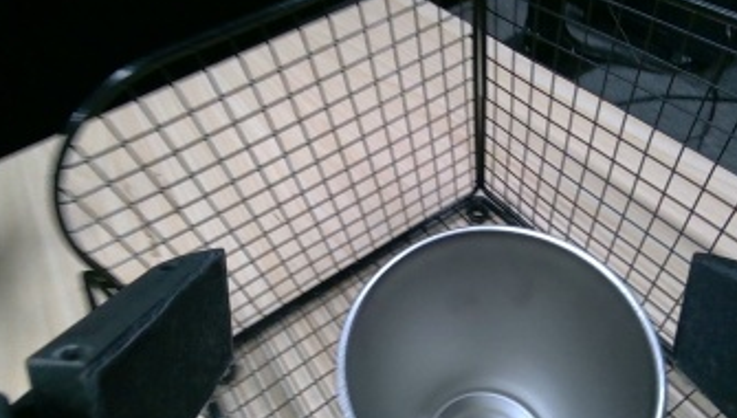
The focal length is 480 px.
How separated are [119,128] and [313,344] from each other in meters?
0.295

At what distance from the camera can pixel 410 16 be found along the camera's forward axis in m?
0.493

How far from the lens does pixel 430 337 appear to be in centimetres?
17.0

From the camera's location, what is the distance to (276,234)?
33.0cm

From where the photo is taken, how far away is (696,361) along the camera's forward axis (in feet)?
0.264

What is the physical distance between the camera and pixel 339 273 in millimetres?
289

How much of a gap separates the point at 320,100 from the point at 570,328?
1.056 ft

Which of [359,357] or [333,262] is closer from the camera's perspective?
[359,357]

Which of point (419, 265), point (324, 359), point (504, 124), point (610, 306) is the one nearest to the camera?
point (610, 306)

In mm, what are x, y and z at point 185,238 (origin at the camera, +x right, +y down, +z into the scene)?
(-126, 21, 342)

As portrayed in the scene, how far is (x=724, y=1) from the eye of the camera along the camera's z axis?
1.171m

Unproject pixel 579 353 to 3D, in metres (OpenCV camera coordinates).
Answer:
(0.070, 0.048, 0.152)

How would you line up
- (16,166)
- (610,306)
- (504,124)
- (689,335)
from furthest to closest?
(16,166) > (504,124) > (610,306) > (689,335)

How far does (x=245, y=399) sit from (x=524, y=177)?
0.733 ft

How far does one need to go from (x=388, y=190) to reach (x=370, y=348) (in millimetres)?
200

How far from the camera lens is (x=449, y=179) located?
33.7 cm

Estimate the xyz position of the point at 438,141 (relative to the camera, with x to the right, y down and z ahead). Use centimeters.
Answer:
(5.4, -5.1, 36.4)

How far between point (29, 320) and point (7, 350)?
0.069 feet

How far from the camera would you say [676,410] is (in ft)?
0.700

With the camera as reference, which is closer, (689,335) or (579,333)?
(689,335)

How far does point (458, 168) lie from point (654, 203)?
13.0cm

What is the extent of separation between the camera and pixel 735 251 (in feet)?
0.855

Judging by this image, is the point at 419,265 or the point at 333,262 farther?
the point at 333,262
